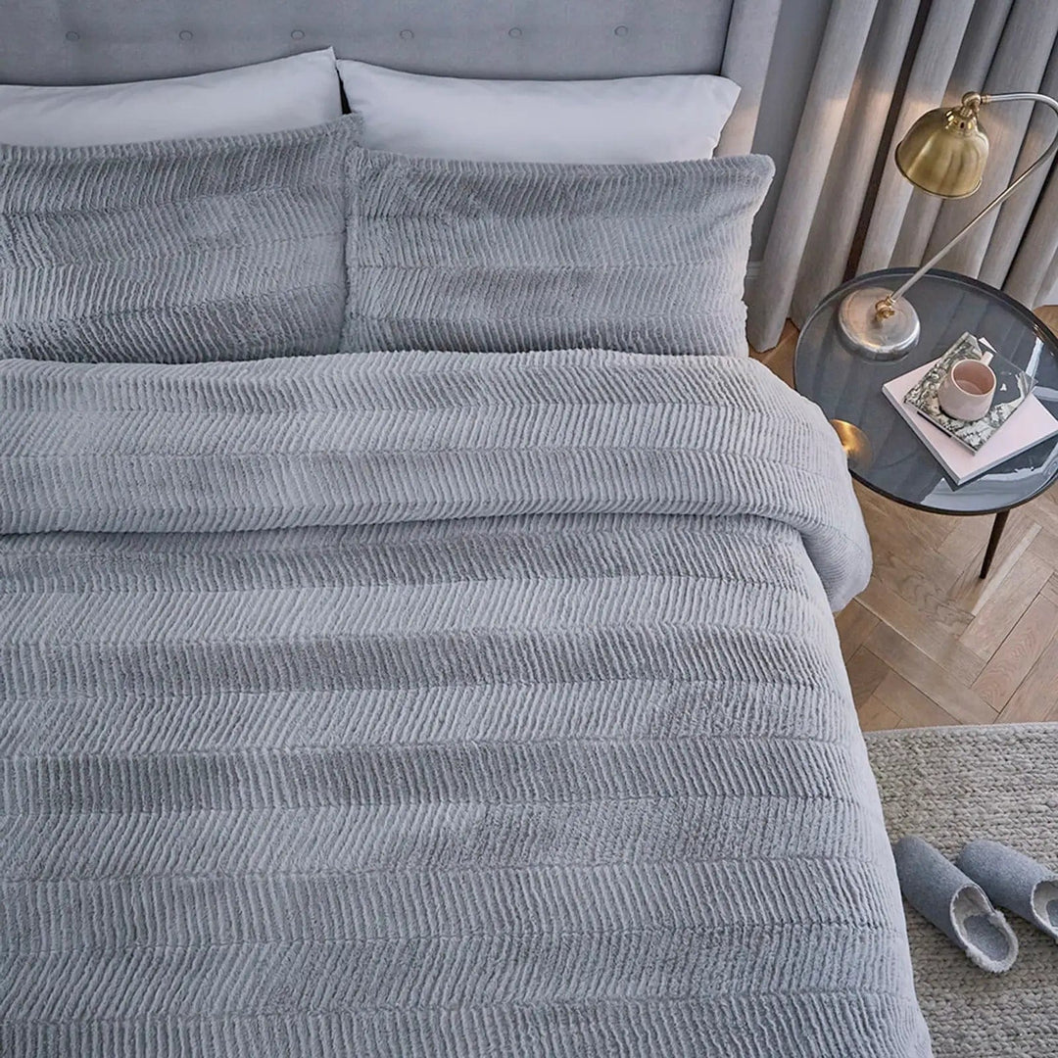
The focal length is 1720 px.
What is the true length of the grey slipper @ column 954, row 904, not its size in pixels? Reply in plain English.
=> Probably 0.29 meters.
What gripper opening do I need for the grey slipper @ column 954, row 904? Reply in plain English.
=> My estimate is 0.10 meters.
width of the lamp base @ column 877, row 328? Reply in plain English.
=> It measures about 0.15 meters.
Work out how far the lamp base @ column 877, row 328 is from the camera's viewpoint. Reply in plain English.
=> That's 3.09 meters.
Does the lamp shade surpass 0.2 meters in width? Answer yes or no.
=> no
